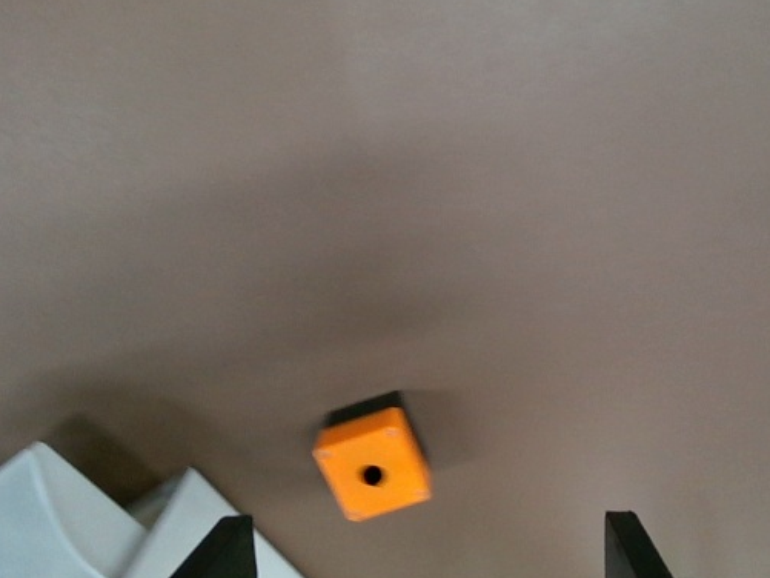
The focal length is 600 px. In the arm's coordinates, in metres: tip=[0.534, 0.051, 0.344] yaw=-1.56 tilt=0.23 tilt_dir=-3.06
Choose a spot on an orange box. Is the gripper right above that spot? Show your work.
Orange box: at (368, 455)
Where the gripper would land: (444, 233)
Offset right in the picture ≈ -0.067 m
Offset up in the picture ≈ -0.171 m
Picture right, in the arm's axes = (cos(yaw), sin(yaw)) = (cos(-1.56), sin(-1.56)) = (0.011, -1.000)
Picture up, in the arm's axes = (-sin(yaw), cos(yaw)) = (1.000, 0.011)
Move = offset right × picture right + offset up × picture up = -0.067 × (0.011, -1.000) + (-0.171) × (1.000, 0.011) = (-0.172, 0.065) m
New position = tip + move = (0.534, 0.051) + (-0.172, 0.065) = (0.362, 0.116) m
Length of the move = √((-0.172)² + 0.065²) = 0.184 m
Lined up (within 0.02 m)? 0.184 ≥ 0.02, so no
